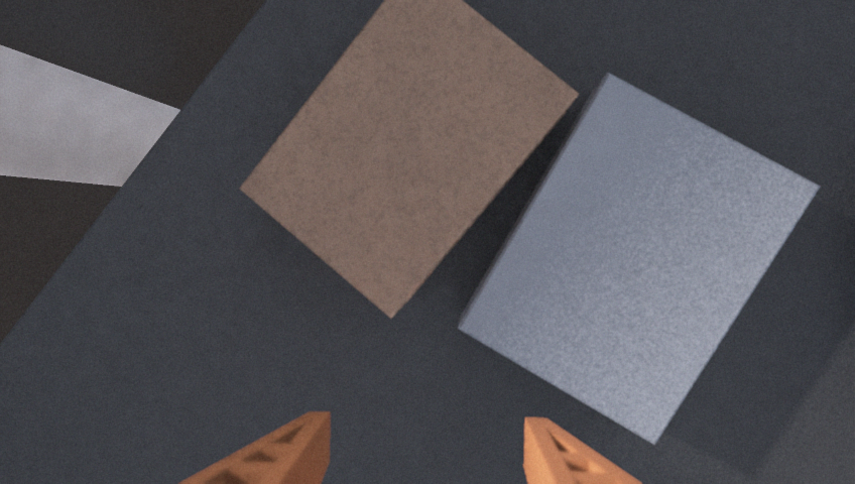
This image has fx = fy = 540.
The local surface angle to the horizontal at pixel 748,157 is 1 deg.
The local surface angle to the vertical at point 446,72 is 90 deg.
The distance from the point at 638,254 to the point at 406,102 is 80 mm.
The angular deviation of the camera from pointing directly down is 7 deg.
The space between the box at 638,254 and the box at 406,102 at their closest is 4 mm.
